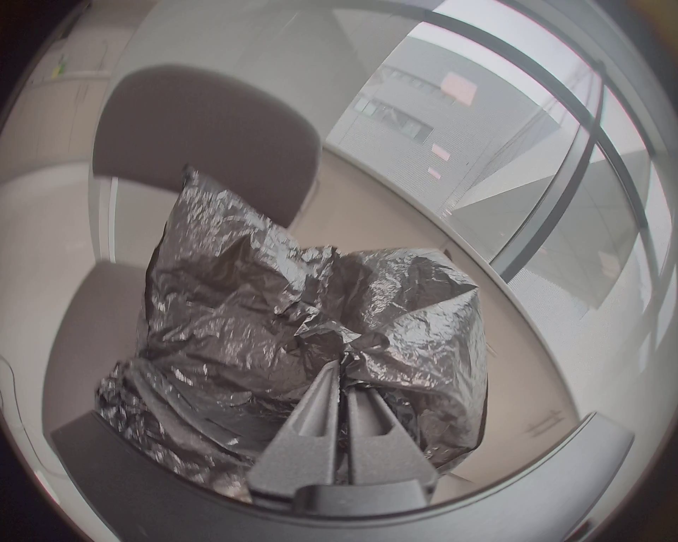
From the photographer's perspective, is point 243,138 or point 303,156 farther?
point 303,156

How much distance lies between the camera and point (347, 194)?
42.9cm

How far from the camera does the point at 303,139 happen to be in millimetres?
258

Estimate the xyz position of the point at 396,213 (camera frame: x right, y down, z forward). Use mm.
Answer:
(133, -137, 401)

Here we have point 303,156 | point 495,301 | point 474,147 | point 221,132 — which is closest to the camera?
point 221,132

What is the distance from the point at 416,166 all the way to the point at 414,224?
1.892 ft

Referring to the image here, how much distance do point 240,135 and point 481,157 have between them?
100.3 cm

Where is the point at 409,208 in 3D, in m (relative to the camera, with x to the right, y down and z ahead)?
(0.163, -0.147, 0.390)

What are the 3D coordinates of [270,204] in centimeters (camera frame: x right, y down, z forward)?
(-12.1, -12.0, 30.0)

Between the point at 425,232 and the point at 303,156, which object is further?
the point at 425,232

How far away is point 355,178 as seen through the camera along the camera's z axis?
1.353ft

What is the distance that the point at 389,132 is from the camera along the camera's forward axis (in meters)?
0.774

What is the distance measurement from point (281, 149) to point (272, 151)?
0.015m

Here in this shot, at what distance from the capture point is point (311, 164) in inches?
11.43

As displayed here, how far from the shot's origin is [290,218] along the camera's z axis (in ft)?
1.103

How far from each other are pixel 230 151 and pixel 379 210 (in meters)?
0.326

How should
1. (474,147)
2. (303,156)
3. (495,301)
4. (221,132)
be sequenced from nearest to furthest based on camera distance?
(221,132), (303,156), (495,301), (474,147)

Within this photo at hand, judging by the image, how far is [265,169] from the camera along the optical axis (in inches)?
10.24

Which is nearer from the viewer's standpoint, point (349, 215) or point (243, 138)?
point (243, 138)

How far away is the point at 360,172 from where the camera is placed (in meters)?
0.408

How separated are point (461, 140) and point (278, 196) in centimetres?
93.1

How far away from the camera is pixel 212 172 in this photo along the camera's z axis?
0.225m

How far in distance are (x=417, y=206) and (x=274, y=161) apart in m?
0.308
